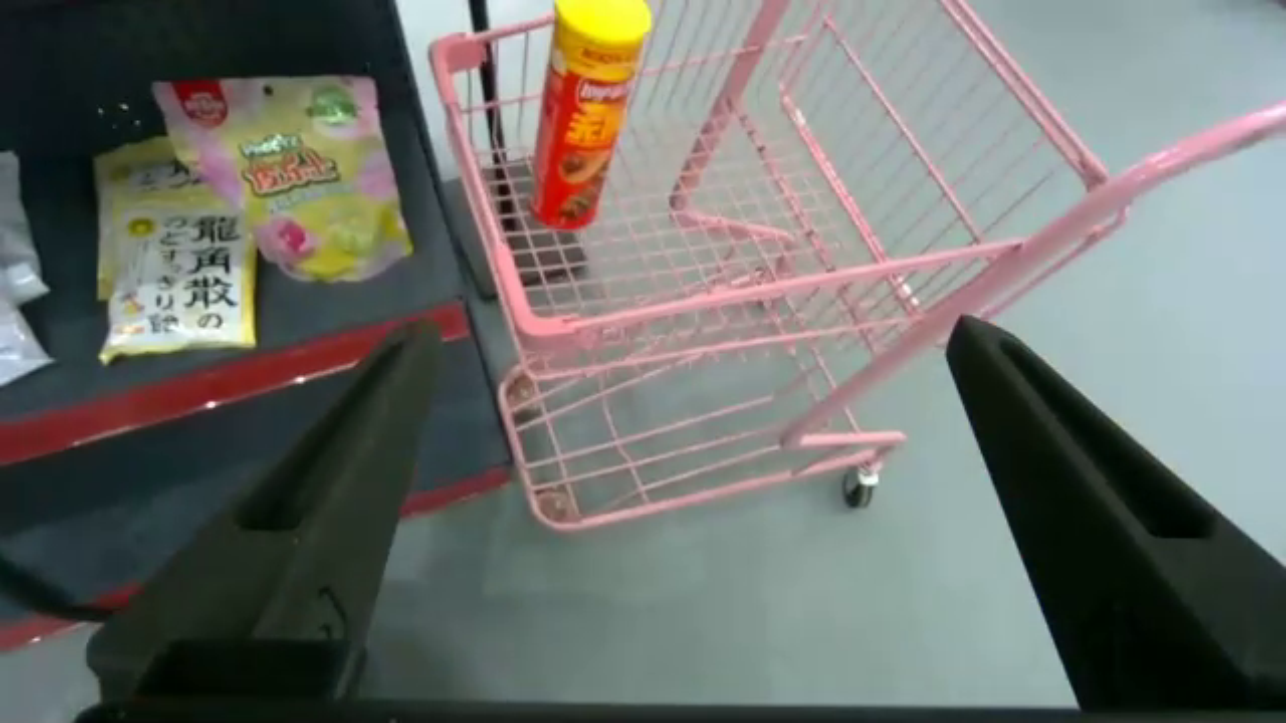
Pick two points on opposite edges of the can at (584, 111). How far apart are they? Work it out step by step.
Real size ≈ 6.5 cm
Edge pixels: (541, 106), (623, 117)
Apparent size = sqrt((623 - 541)^2 + (117 - 106)^2) = 83 px
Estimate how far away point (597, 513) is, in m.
1.08
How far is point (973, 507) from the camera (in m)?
1.23
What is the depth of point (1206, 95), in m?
2.01
